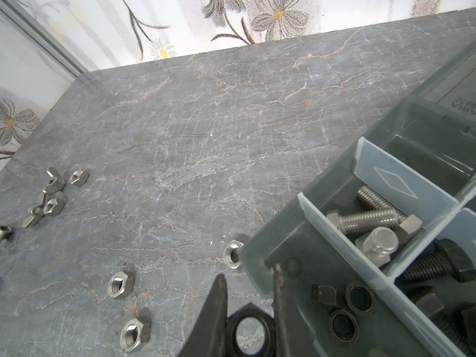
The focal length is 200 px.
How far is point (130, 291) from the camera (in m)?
0.222
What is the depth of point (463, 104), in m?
0.186
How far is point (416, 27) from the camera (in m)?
0.273
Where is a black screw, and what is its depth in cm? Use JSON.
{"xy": [449, 261], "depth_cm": 13.9}
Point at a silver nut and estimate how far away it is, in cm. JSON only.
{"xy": [120, 285], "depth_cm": 22.7}
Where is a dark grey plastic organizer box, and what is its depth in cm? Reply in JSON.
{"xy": [441, 156], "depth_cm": 18.3}
